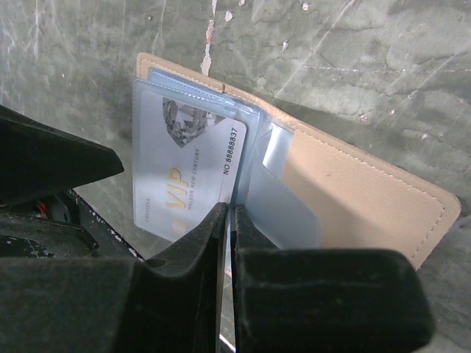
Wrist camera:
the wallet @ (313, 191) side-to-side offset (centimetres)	right by 3.4
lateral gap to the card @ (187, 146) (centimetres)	left by 2.3
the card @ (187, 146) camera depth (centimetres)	14.2
